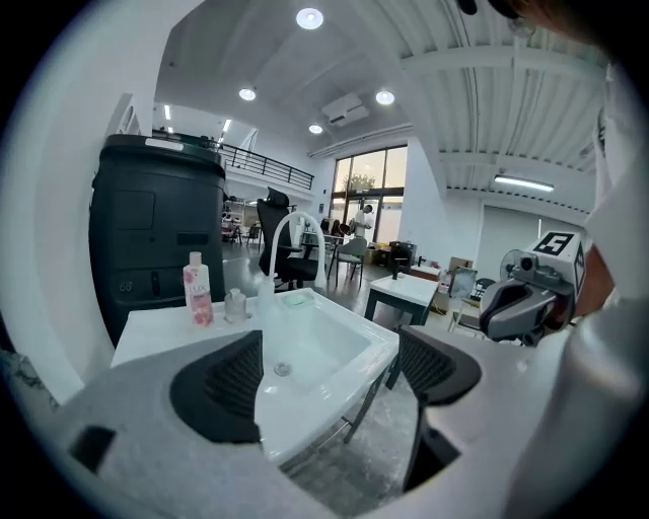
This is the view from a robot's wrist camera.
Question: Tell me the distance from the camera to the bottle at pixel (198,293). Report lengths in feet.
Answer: 1.1 feet

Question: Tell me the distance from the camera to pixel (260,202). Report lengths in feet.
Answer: 4.1 feet

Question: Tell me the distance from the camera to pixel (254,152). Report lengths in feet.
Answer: 14.8 feet

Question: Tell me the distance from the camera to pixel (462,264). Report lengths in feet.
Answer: 10.9 feet

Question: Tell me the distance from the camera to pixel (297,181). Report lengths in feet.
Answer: 20.6 feet

